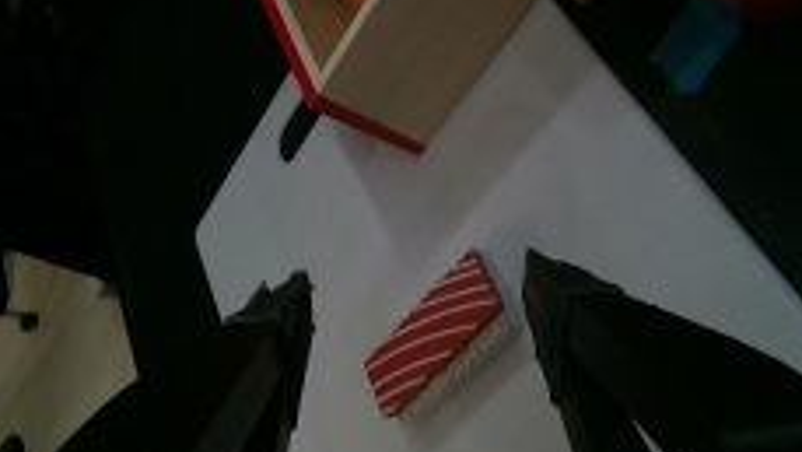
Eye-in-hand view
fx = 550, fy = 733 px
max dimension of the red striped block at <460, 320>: 2.9 inches.
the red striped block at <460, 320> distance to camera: 10.0 inches.
